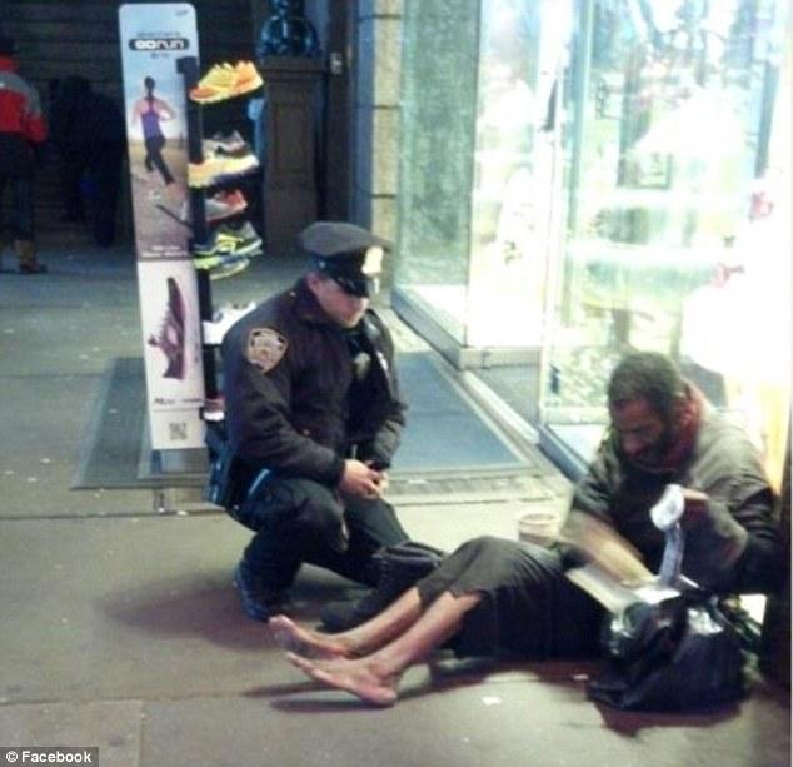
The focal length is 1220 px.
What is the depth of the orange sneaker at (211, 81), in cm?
465.2
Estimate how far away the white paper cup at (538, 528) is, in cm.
423.8
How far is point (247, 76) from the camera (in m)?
4.664
